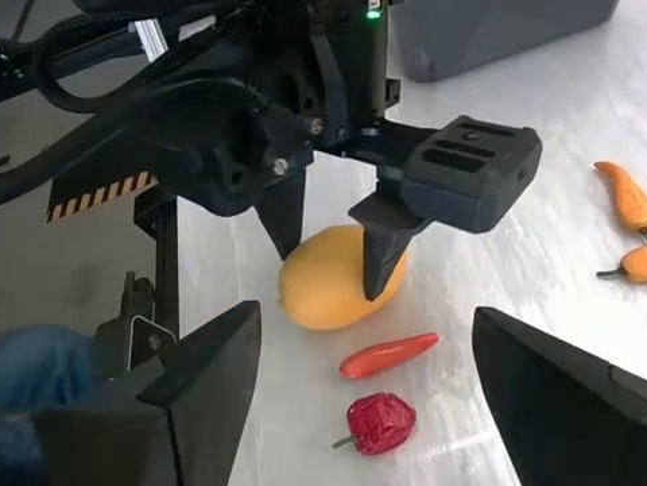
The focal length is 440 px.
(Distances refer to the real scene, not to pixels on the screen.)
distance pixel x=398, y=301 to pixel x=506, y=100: 18.6 cm
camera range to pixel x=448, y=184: 16.6 cm
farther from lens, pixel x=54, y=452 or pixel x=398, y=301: pixel x=398, y=301
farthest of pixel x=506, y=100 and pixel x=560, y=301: pixel x=506, y=100
